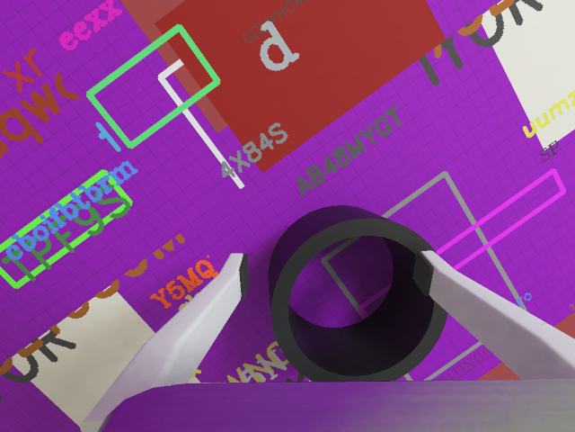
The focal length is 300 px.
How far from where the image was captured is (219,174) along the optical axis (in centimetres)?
18.1

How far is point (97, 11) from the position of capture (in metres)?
0.16

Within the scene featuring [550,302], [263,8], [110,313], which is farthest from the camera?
[550,302]

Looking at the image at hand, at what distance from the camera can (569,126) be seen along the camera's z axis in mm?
197

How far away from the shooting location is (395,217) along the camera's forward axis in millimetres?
196

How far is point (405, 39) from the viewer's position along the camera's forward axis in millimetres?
178

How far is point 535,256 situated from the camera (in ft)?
0.69

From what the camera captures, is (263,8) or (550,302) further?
(550,302)

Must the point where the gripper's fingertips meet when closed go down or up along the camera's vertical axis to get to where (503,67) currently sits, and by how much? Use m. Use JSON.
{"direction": "up", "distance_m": 0.117}

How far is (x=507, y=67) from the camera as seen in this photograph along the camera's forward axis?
0.612ft

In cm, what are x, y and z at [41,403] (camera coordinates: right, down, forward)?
(-15.9, 12.2, 19.4)

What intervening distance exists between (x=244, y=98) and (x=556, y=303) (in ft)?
0.86

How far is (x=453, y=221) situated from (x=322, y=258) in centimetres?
9.1

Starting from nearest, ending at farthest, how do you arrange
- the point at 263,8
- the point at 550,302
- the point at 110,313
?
the point at 263,8, the point at 110,313, the point at 550,302

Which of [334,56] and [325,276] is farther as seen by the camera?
[325,276]

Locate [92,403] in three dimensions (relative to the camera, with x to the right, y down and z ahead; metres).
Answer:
(-0.129, 0.124, 0.198)

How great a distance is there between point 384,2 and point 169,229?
184mm

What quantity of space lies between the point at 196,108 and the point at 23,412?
0.22m

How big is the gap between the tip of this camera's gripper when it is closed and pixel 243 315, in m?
0.08

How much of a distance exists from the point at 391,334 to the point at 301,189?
0.336 feet

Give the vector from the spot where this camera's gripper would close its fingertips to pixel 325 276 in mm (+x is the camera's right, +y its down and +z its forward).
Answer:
(4, 16, 52)

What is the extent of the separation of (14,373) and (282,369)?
170 millimetres

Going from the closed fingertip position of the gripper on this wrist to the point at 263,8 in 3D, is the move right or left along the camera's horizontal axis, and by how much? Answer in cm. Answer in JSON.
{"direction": "left", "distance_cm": 3.5}

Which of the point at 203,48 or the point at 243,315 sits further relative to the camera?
the point at 243,315

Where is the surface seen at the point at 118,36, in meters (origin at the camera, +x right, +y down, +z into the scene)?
(-0.092, -0.098, 0.163)

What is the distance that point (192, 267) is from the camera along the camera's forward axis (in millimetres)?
189

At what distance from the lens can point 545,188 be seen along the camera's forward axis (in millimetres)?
203
